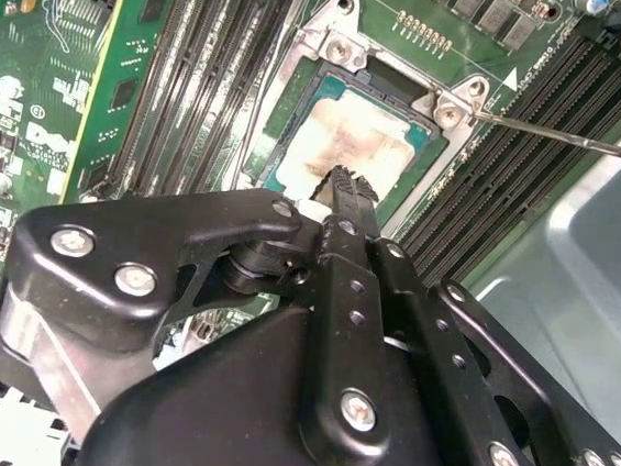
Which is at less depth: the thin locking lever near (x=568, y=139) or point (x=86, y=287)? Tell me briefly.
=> Point (x=86, y=287).
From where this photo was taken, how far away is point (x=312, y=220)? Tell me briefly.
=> Point (x=312, y=220) sits about 12.5 centimetres away.
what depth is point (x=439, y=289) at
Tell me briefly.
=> Estimated at 11.9 centimetres.
